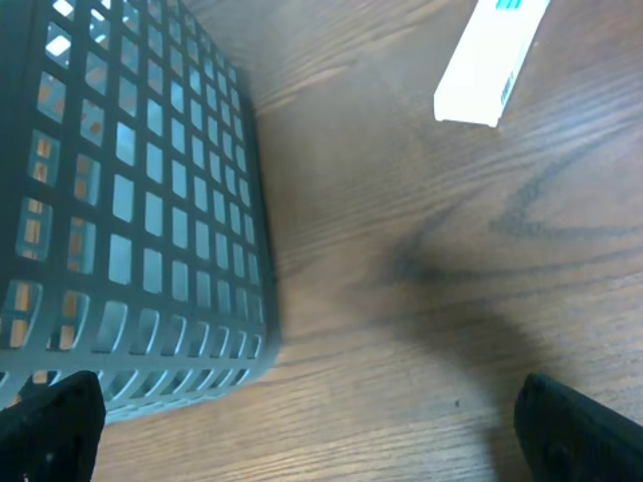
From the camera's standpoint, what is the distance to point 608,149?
0.986ft

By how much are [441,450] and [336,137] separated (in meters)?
0.271

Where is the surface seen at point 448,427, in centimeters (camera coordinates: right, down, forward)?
(8.5, 12.5, 29.3)

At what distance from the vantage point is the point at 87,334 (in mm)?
183

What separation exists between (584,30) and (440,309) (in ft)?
0.782

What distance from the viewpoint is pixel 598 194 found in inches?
11.63

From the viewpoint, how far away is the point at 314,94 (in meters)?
0.436

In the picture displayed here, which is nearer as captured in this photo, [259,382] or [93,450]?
[93,450]

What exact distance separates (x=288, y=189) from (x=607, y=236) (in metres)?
0.255

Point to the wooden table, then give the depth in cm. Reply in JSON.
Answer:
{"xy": [517, 267], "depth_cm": 30.4}

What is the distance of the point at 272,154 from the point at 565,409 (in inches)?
15.28

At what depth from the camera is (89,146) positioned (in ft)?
0.675

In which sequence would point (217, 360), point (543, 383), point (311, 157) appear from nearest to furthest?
point (543, 383), point (217, 360), point (311, 157)

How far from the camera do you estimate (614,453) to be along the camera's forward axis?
67mm

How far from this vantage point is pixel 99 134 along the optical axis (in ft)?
0.712

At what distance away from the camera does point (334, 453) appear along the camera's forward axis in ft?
1.055

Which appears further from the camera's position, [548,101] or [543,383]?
[548,101]

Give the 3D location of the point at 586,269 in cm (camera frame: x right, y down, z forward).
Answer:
(17.1, 1.9, 28.6)
